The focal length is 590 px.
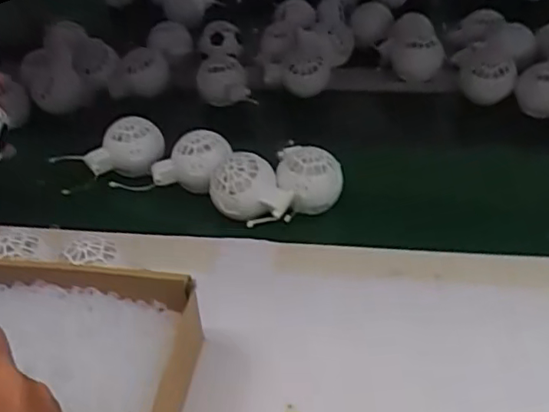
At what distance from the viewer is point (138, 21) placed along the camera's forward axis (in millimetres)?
929

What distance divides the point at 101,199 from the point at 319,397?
31.7 cm

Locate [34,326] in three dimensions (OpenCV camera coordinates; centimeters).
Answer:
(-17.5, 8.8, 43.1)

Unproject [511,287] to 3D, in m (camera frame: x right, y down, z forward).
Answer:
(0.183, 0.063, 0.457)

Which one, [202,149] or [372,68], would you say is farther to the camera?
[372,68]

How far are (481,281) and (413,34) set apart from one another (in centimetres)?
39.2

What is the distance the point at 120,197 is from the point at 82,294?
18.8 cm

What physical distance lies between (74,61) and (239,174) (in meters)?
0.378

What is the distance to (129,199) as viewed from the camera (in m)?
0.602

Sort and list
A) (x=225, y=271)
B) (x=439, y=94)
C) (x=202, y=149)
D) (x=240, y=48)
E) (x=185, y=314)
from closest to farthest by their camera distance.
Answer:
1. (x=185, y=314)
2. (x=225, y=271)
3. (x=202, y=149)
4. (x=439, y=94)
5. (x=240, y=48)

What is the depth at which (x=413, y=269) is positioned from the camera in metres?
0.495

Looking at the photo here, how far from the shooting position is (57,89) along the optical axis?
0.753 meters

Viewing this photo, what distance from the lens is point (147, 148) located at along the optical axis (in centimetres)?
60.8

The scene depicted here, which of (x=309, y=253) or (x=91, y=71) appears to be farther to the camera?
(x=91, y=71)

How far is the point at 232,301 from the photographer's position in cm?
48.1

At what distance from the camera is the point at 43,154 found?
636 mm

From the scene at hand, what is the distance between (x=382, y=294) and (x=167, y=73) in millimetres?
427

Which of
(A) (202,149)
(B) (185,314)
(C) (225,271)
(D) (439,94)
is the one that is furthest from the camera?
(D) (439,94)

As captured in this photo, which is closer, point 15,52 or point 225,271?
point 225,271

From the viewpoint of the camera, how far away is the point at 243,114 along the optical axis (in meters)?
0.738

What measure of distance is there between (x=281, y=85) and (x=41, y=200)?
1.090 ft

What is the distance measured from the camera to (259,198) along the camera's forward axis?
544mm

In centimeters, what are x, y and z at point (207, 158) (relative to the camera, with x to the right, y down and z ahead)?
(-6.7, -4.7, 59.1)
